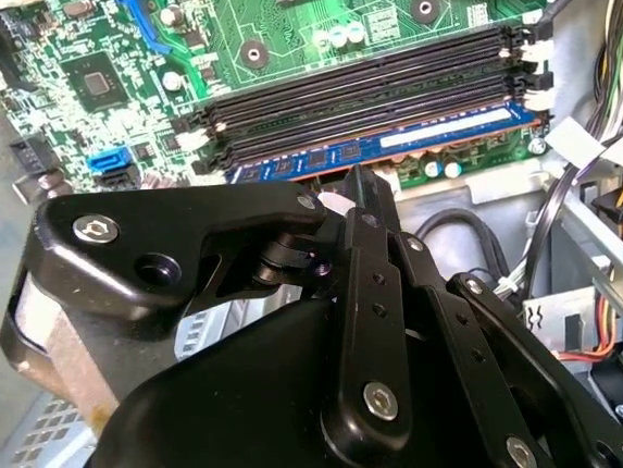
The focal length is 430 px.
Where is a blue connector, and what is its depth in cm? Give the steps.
Location: (116, 158)
Endpoints: (88, 165), (130, 155)
Size in pixels = sqrt((130 - 88)^2 + (165 - 155)^2) = 43 px
True size: about 2.0 cm
Distance = focal length * true size / size in pixels = 430 * 2.0 / 43 = 20.0 cm
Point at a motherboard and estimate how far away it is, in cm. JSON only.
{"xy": [160, 64], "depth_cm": 18.6}
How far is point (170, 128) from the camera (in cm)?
20.0
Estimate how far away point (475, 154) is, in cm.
21.0
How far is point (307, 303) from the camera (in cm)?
8.7
